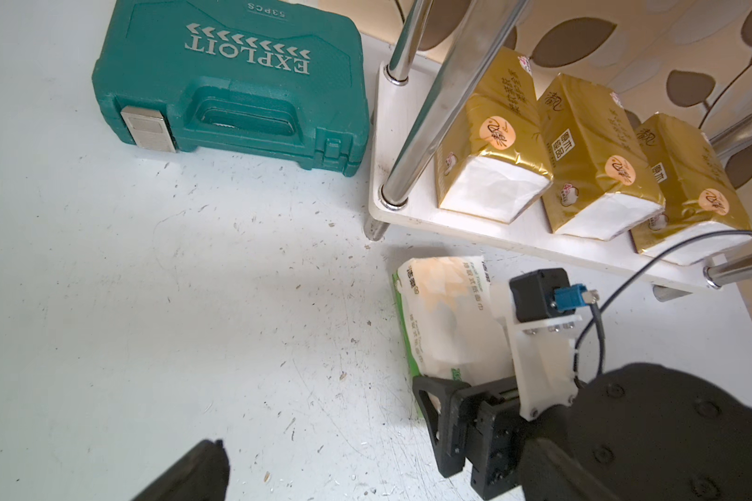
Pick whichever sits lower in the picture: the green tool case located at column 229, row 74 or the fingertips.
In the picture, the fingertips appear lower than the green tool case located at column 229, row 74.
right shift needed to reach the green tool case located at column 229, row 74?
No.
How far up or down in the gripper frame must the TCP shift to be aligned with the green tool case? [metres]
To bring the jaws onto the green tool case vertically in the wrist view, the gripper should travel 0.12 m up.
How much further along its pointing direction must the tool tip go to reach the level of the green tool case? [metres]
The approach depth from the fingertips to the green tool case is about 0.29 m.
